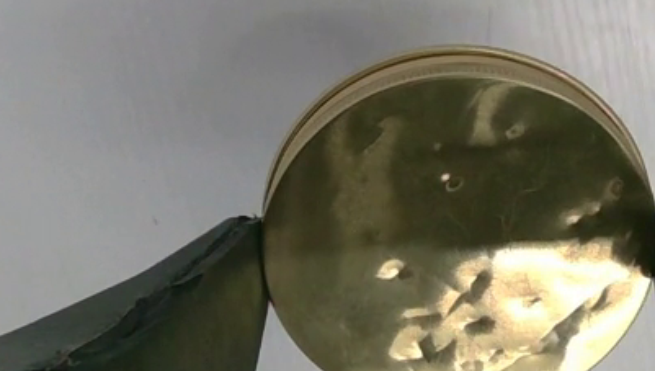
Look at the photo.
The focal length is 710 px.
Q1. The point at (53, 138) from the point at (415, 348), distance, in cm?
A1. About 15 centimeters.

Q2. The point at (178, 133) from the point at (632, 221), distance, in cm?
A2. About 16 centimeters.

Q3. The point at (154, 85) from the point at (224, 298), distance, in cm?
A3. About 13 centimeters.

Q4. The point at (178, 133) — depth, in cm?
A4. 24 centimeters or so.

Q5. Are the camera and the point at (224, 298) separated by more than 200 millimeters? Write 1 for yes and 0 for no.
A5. 0

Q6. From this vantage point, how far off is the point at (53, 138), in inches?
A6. 10 inches, roughly.

